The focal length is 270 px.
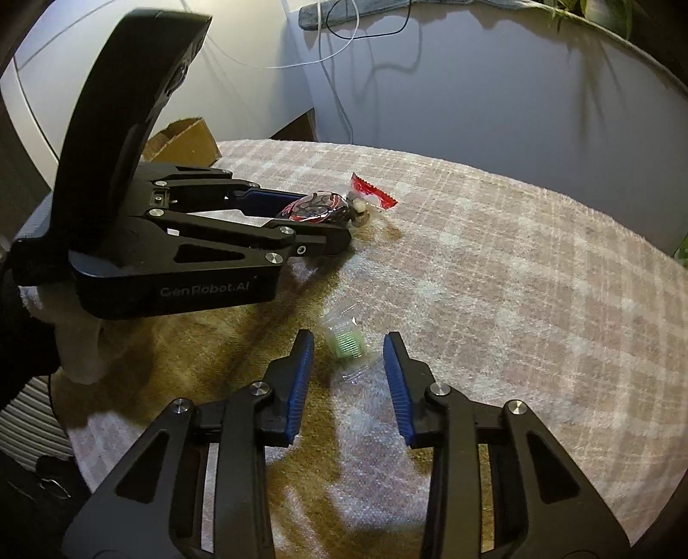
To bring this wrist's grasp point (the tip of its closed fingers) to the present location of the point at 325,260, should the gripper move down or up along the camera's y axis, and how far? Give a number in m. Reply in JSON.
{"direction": "up", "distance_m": 0.043}

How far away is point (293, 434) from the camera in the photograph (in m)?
0.065

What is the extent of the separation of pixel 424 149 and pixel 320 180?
0.516 m

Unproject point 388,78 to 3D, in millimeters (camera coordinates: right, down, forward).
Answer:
(102, -457, 502)

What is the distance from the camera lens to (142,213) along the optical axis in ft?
0.271

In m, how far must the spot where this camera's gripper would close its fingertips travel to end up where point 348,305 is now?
0.023

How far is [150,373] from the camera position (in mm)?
138

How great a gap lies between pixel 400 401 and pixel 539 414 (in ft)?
0.251

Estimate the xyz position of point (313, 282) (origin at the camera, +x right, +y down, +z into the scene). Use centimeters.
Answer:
(-1.9, 0.6, 15.8)

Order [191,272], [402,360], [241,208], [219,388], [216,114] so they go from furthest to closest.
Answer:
[216,114] → [241,208] → [219,388] → [402,360] → [191,272]

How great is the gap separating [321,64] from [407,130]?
11.72 inches

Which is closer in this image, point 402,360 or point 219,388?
point 402,360

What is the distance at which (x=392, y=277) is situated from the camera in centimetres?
14.9

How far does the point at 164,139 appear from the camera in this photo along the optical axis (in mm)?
338

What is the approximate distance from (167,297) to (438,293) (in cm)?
12.7

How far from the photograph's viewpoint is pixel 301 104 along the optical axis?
0.640 meters

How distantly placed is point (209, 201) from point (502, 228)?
0.618ft

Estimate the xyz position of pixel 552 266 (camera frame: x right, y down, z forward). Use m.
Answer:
(0.129, -0.003, 0.128)

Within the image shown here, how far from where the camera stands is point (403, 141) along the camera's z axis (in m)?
0.630

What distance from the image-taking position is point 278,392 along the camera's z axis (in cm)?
7.6

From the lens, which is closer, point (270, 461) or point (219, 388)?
point (270, 461)

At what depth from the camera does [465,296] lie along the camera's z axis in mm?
133

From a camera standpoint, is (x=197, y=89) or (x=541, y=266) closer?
(x=541, y=266)

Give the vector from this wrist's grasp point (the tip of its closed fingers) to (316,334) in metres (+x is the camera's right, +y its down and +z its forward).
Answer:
(-0.017, -0.003, 0.010)

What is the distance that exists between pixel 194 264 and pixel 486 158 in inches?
25.58

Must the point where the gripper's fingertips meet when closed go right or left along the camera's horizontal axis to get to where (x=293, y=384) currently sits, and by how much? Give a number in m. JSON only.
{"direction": "left", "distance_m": 0.018}

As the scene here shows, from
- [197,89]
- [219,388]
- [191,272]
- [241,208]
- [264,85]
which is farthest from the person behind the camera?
[264,85]
